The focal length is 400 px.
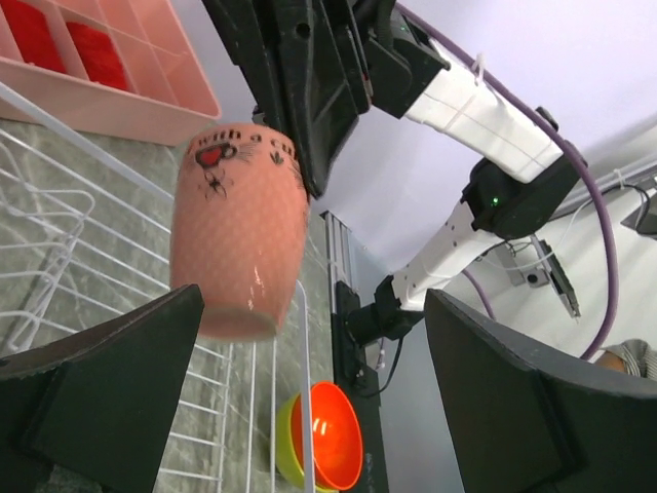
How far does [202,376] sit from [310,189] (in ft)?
1.037

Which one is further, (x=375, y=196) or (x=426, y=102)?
(x=375, y=196)

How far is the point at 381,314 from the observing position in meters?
0.660

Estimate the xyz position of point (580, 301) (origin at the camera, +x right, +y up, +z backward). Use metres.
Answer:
(0.829, -0.171, -1.301)

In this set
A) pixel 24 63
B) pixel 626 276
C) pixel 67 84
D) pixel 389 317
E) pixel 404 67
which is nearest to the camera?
pixel 404 67

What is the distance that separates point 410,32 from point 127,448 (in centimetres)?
32.5

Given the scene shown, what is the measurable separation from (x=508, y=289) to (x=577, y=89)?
27.17 inches

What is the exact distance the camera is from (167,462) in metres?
0.360

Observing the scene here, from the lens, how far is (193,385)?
42.0cm

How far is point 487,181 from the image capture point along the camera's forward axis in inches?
18.78

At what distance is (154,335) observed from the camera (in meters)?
0.110

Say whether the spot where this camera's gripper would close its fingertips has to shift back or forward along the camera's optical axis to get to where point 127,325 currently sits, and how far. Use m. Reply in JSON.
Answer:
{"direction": "back", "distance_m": 0.049}

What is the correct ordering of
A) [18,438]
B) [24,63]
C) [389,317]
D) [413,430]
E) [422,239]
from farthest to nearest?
[422,239] → [413,430] → [389,317] → [24,63] → [18,438]

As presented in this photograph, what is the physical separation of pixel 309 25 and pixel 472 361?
6.79 inches

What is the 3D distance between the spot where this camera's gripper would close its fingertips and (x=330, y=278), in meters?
0.626

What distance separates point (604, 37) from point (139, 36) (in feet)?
2.387

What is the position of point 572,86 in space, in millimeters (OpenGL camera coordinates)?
(449, 297, -727)

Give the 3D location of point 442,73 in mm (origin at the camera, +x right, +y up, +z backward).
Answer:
(93, 141, -320)

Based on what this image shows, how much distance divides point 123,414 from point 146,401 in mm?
11

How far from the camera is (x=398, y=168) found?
83.8 centimetres

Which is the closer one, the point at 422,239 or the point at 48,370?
the point at 48,370

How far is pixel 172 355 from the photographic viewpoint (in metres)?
0.123

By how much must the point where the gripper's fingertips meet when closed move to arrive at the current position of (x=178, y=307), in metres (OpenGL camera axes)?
(-0.041, -0.001, 0.022)

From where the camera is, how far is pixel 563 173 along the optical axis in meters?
0.404

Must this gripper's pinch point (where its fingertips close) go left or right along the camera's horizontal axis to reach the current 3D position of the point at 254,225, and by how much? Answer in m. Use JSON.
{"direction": "left", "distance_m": 0.024}

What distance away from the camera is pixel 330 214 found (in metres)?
0.909

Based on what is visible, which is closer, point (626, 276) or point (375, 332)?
point (375, 332)
